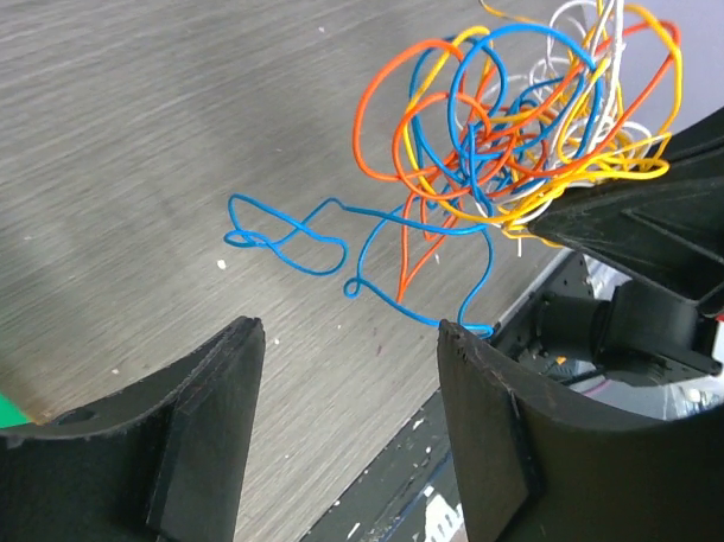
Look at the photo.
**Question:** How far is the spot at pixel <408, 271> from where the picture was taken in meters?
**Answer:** 0.371

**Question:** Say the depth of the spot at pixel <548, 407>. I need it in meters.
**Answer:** 0.076

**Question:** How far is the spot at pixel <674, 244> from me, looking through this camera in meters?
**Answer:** 0.191

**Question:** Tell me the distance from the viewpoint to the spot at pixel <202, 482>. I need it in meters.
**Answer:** 0.088

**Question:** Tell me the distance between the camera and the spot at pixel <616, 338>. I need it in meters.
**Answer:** 0.385

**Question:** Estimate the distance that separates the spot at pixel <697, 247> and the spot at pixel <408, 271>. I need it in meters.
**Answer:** 0.211

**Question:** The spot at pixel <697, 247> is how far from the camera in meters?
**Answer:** 0.184

